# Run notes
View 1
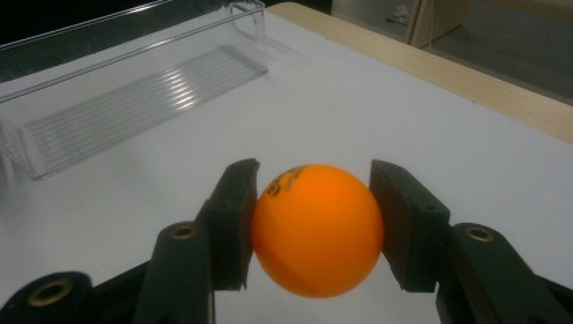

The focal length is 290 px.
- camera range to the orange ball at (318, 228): 2.8 inches
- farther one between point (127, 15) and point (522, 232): point (127, 15)
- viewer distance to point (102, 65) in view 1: 8.9 inches
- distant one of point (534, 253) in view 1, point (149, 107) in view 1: point (149, 107) in view 1
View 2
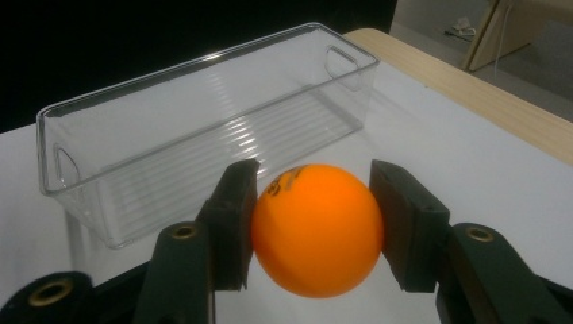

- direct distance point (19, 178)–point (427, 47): 76.4 inches
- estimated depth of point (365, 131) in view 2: 11.6 inches
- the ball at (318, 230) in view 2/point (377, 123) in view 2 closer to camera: the ball at (318, 230) in view 2
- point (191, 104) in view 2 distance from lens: 11.1 inches
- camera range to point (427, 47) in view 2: 67.9 inches
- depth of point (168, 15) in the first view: 12.8 inches
